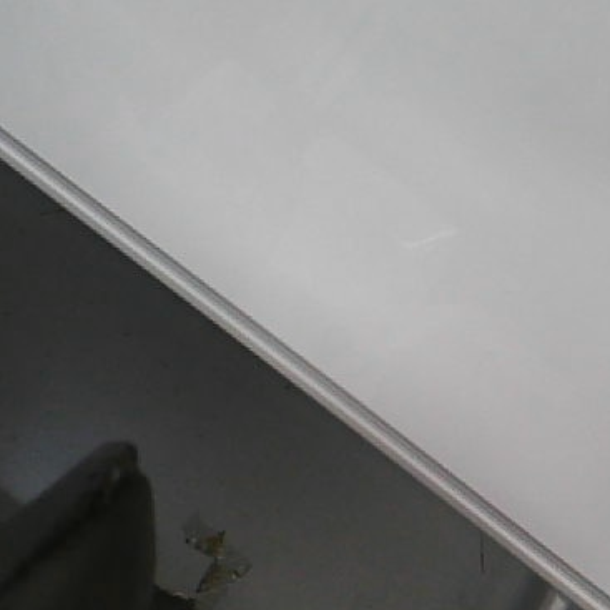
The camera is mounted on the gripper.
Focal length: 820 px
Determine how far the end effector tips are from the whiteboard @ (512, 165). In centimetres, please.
24.6 cm
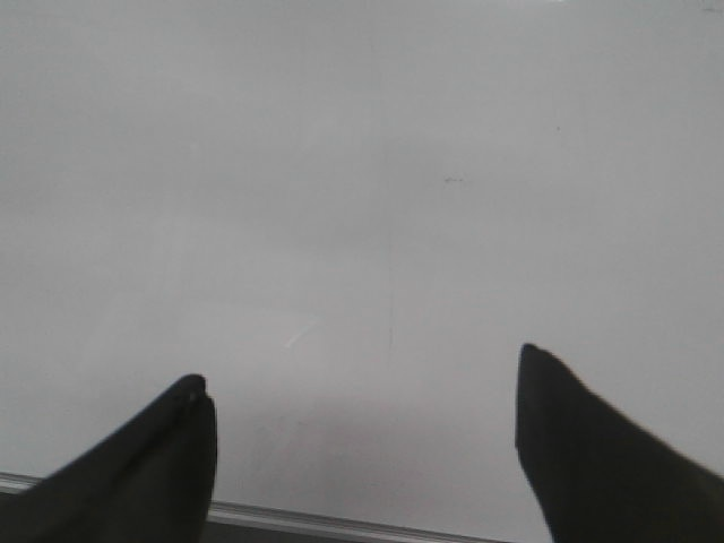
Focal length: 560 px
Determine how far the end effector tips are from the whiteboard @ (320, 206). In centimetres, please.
18.4 cm
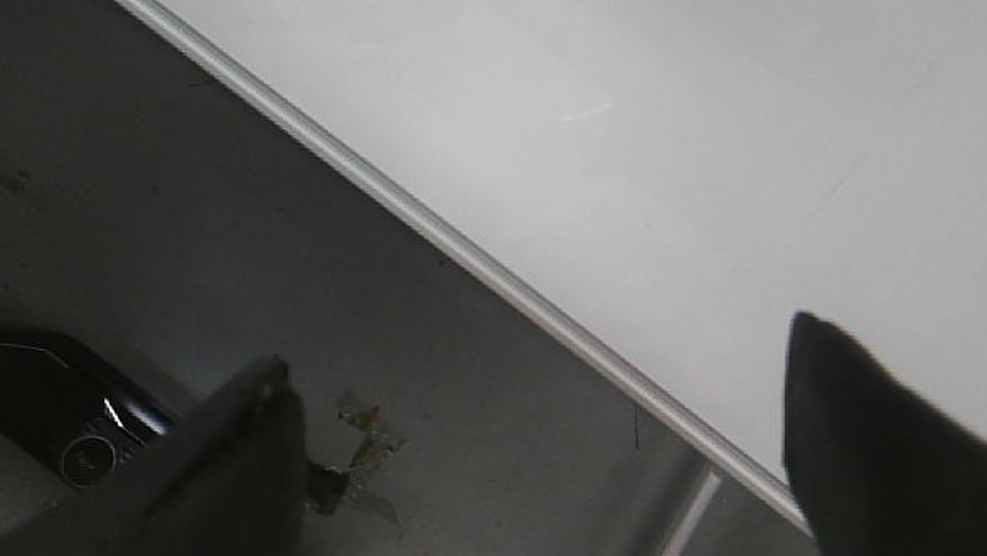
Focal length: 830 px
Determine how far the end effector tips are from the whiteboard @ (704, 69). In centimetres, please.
24.8 cm
